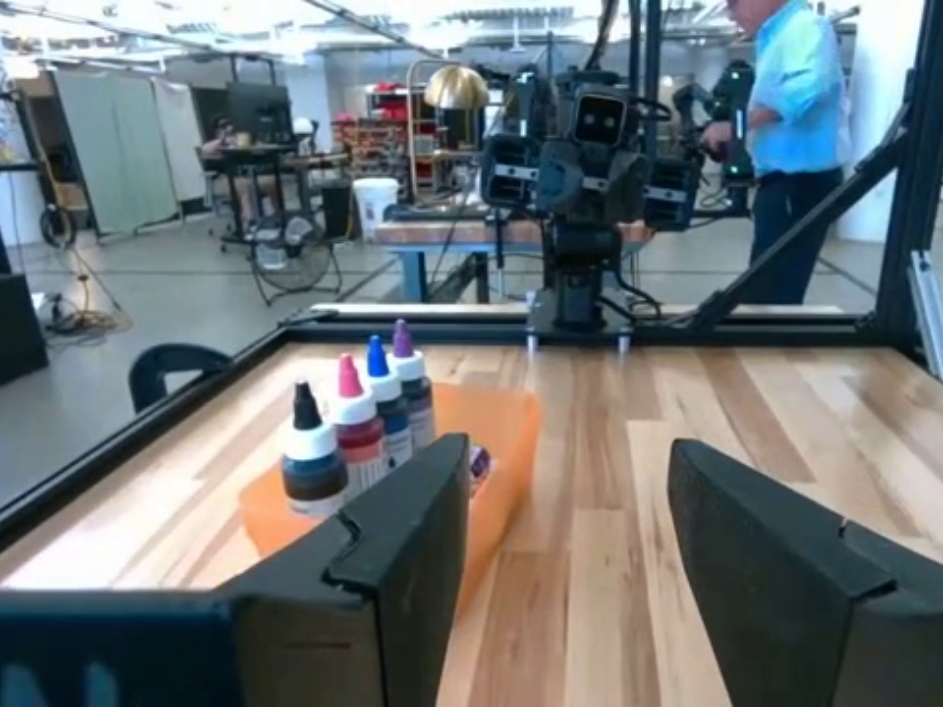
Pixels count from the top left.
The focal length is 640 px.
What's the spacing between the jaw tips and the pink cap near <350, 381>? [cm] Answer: 29.0 centimetres.
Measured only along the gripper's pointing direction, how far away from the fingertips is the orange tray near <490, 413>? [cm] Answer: Estimated 33.3 centimetres.
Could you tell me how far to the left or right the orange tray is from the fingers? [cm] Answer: Best guess: 3.6 centimetres left.
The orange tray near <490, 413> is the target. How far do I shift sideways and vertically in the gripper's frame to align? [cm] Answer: The gripper should go 3.6 centimetres left and 14.3 centimetres down.
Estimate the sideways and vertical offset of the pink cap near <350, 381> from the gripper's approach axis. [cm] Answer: The in-plane displacement from the gripper axis to the pink cap near <350, 381> amounts to 11.3 centimetres left and 8.6 centimetres down.
